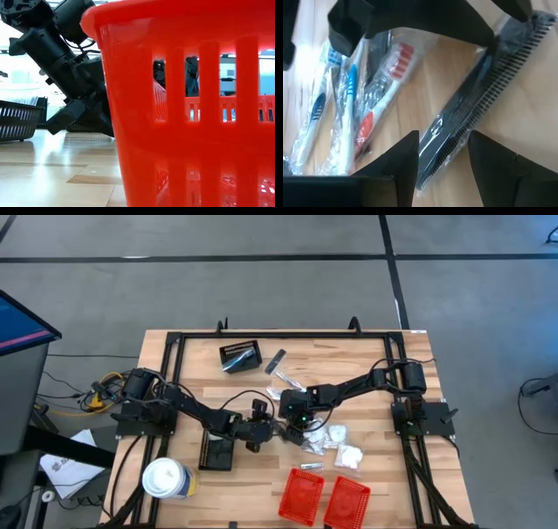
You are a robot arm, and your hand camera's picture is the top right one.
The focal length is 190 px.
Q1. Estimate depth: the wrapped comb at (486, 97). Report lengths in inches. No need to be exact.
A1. 4 inches

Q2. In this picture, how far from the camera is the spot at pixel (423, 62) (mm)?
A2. 150 millimeters

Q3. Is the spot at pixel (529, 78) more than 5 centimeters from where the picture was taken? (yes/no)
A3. yes

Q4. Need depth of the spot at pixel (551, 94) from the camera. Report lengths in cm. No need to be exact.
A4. 9 centimeters

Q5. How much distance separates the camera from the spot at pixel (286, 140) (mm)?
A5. 278 millimeters

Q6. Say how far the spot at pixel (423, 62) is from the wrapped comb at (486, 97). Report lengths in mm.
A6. 61 millimeters

